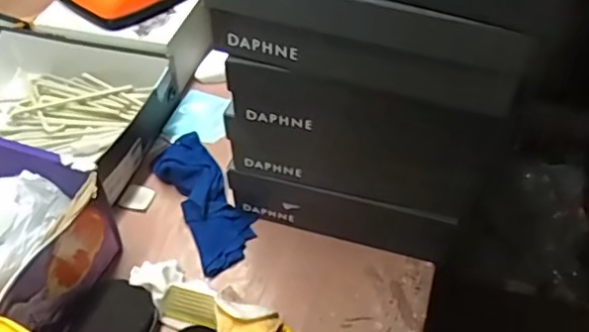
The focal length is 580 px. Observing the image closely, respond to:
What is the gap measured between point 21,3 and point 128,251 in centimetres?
75.3

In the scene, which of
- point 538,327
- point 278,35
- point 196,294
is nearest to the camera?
point 278,35

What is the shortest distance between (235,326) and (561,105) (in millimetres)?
895

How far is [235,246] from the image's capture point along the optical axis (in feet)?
2.50

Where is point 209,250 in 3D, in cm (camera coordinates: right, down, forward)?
(-10.9, 10.9, 75.8)

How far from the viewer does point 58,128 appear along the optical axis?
2.909 feet

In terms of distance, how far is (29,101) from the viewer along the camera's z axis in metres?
0.92

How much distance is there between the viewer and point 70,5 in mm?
921

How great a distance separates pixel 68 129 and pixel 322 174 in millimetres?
425

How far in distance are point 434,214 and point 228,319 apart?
0.27 meters

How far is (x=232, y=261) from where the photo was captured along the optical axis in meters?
0.75

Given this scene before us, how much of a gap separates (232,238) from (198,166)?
0.409 ft

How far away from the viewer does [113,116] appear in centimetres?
90.3

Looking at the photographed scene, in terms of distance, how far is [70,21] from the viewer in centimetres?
91.0

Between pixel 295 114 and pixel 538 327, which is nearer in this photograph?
pixel 295 114

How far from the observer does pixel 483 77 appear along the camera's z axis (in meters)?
0.49

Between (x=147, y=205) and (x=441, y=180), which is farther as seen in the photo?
(x=147, y=205)

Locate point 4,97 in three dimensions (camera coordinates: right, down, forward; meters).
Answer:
(-0.459, -0.109, 0.951)

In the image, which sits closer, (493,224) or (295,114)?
(295,114)

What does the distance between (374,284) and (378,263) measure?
0.117 ft

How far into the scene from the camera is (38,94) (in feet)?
3.06

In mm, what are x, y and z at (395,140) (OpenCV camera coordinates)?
(109, -28, 614)

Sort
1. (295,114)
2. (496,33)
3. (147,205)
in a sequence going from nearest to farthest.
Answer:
1. (496,33)
2. (295,114)
3. (147,205)
